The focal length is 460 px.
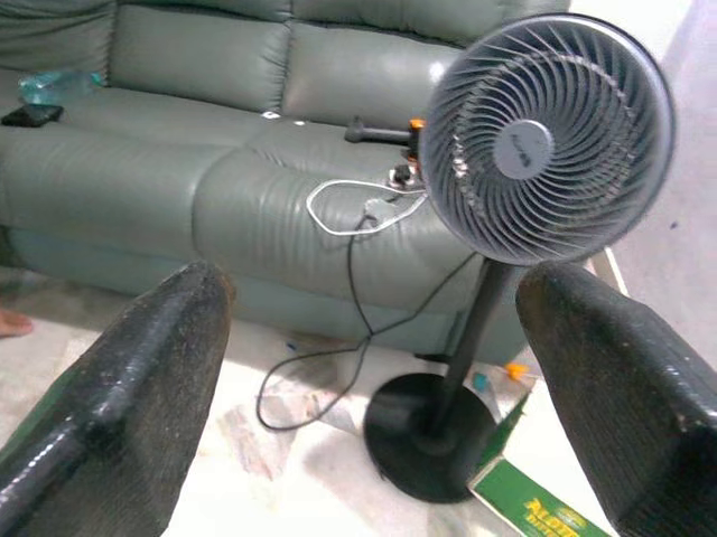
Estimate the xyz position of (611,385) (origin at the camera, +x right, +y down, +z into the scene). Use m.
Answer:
(0.039, 0.019, 0.070)

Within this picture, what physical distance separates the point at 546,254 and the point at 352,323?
0.522 meters

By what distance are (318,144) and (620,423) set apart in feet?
3.441

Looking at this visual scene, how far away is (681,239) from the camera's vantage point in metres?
1.088

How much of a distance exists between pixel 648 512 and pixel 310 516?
0.888 meters

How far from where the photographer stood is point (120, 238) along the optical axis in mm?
930

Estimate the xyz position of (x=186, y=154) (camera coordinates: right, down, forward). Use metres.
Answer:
(-0.357, -0.224, 0.941)

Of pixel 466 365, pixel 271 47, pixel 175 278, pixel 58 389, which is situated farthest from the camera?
pixel 271 47

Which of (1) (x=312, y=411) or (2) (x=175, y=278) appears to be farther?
(1) (x=312, y=411)

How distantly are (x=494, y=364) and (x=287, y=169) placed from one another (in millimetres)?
649

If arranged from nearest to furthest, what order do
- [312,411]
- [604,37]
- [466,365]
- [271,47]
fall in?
[604,37], [466,365], [312,411], [271,47]

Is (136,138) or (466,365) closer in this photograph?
(466,365)

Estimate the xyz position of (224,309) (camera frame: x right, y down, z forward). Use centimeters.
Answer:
(-2.7, 0.9, 9.3)

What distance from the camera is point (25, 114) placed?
0.991 metres

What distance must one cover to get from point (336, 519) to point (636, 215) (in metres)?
0.724

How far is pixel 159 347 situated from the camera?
67mm

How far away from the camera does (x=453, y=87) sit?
19.62 inches

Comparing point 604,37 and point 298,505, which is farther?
point 298,505

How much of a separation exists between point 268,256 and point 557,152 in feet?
1.868

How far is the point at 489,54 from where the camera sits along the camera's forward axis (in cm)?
46.9

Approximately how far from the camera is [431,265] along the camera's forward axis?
0.813 metres

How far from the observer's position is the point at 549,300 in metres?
0.089

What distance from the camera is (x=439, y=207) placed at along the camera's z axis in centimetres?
54.6
